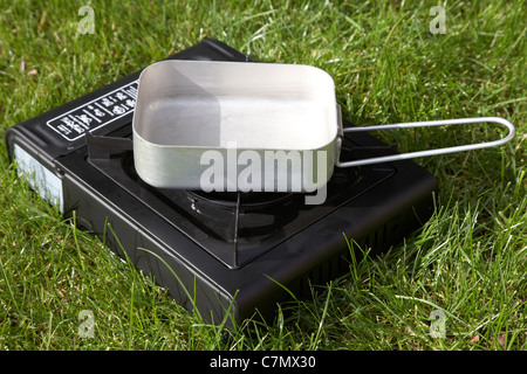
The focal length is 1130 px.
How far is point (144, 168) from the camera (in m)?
0.954
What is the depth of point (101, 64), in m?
1.295
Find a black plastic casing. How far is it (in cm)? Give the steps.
Location: (182, 250)
Opposite edges: (9, 156), (396, 243)
Span in the image = √((396 - 9)² + (243 - 156)²) = 397 px
Physical span ≈ 34.7 cm
Depth = focal length × physical span / span in the image = 1130 × 34.7 / 397 = 98.8 cm
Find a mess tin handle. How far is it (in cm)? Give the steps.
Location: (429, 152)
Opposite edges: (335, 164), (513, 126)
Span in the image = √((513 - 335)² + (164 - 126)²) = 182 px
Physical span ≈ 15.9 cm
Depth = focal length × physical span / span in the image = 1130 × 15.9 / 182 = 98.7 cm
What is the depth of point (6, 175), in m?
1.110
